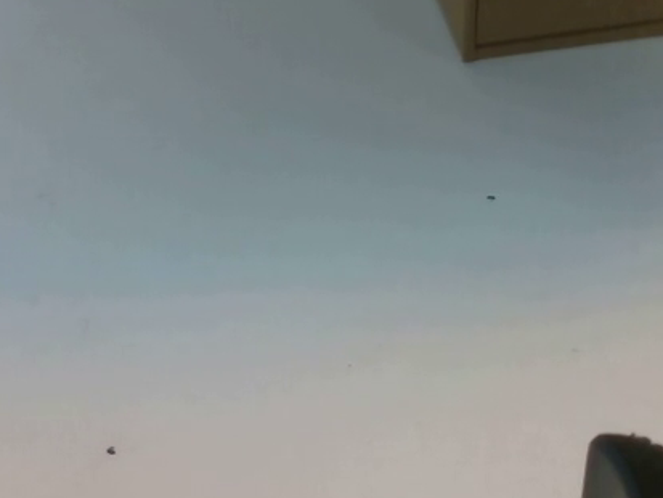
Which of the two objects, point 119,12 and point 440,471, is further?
point 119,12

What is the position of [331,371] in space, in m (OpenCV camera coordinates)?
(0.000, 0.037, 0.292)

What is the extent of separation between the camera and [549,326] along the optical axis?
0.996 ft

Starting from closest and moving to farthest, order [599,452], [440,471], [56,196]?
[599,452]
[440,471]
[56,196]

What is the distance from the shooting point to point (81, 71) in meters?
0.436

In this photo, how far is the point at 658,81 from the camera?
0.407m

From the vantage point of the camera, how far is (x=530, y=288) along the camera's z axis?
0.317 metres

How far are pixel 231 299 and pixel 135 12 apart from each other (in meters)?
0.215

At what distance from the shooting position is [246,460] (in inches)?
10.54

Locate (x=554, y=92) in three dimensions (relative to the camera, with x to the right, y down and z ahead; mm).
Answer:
(90, -63, 405)

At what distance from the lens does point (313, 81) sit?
421mm

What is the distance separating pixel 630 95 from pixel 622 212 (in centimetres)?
7.6

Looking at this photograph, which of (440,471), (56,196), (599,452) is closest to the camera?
(599,452)

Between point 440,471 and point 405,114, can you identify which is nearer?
point 440,471

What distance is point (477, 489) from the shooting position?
0.258 meters

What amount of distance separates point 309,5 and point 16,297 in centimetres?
22.1

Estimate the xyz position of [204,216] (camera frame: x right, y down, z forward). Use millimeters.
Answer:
(-46, -12, 354)

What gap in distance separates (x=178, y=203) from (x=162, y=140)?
4.3cm

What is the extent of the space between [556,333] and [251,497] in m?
0.108

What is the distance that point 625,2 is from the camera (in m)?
0.418

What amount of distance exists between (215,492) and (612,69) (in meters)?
0.256

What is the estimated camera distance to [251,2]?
0.479 metres

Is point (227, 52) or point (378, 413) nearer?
point (378, 413)
